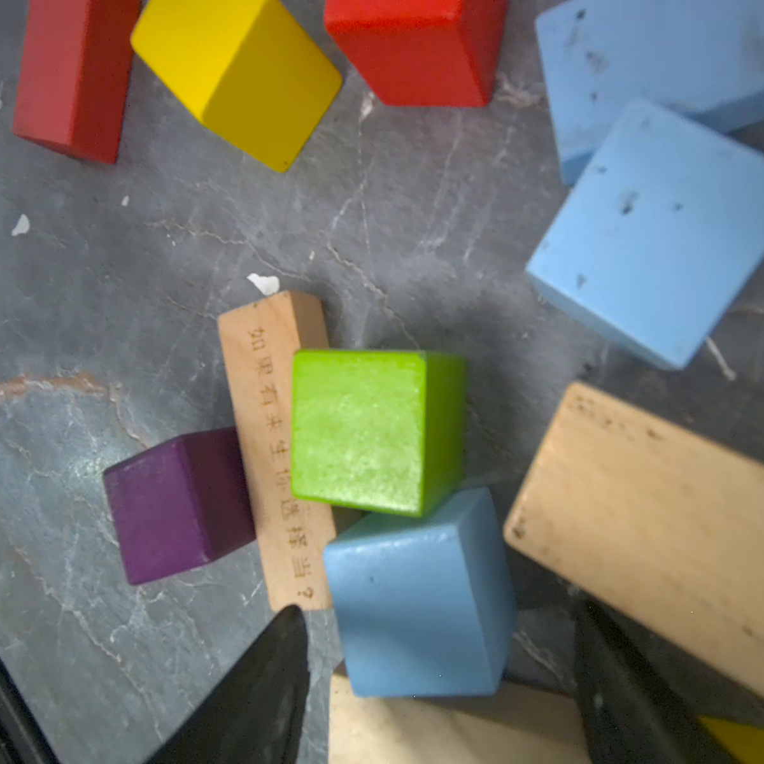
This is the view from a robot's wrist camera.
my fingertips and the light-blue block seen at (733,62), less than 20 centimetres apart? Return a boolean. True
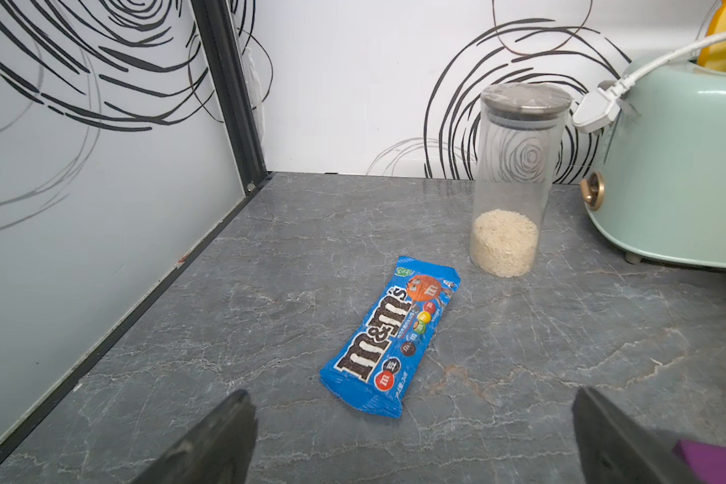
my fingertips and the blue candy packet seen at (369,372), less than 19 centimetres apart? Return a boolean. True
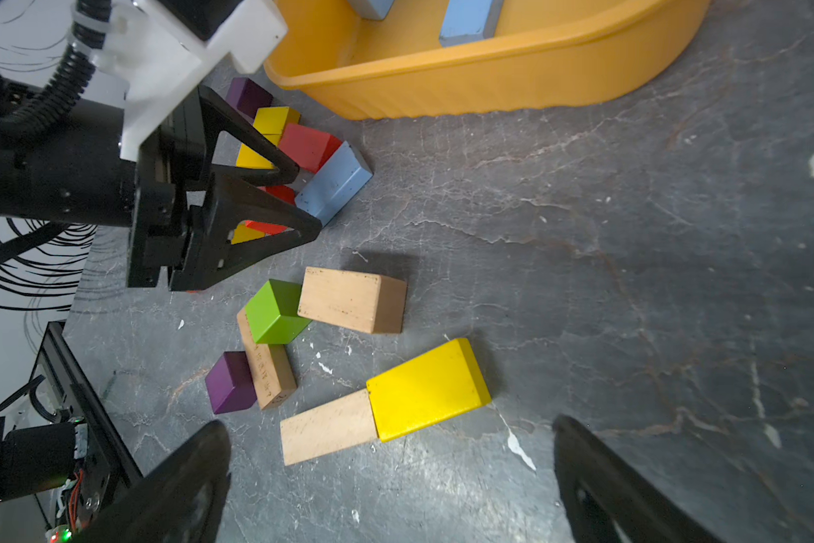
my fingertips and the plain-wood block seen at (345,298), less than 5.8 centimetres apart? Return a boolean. False
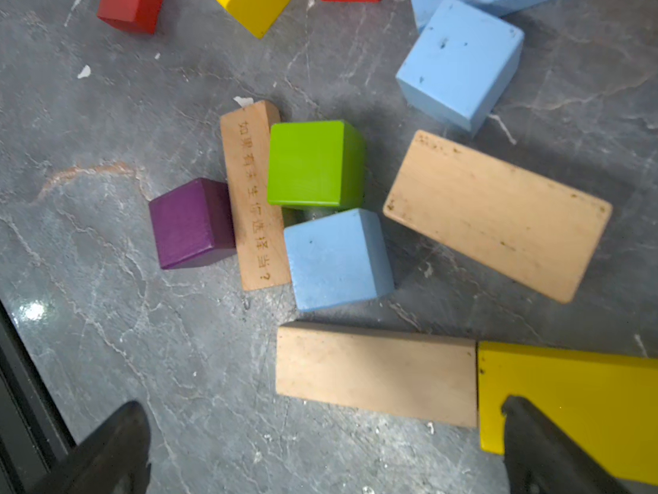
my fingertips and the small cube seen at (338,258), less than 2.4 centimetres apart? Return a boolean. False
